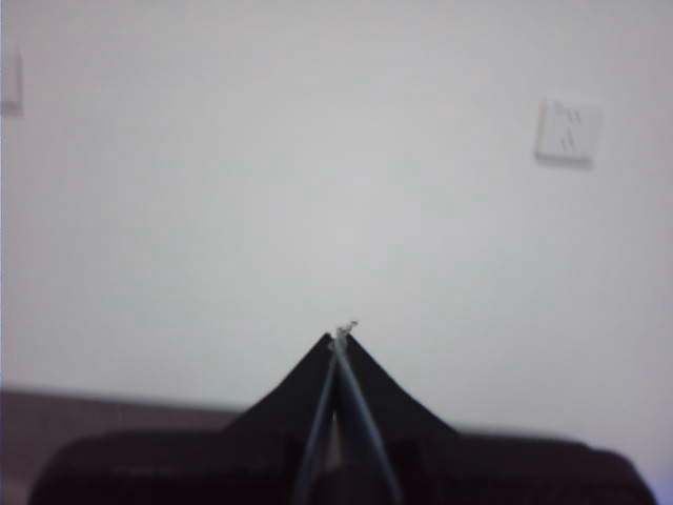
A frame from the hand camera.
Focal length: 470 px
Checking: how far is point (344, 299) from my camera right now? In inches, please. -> 29.7 inches
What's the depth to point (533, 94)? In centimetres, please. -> 69.0 centimetres
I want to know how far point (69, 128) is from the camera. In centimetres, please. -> 70.8 centimetres
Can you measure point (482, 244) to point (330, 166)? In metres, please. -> 0.262 metres
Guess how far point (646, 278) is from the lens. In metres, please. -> 0.743 metres
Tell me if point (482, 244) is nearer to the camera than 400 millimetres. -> no
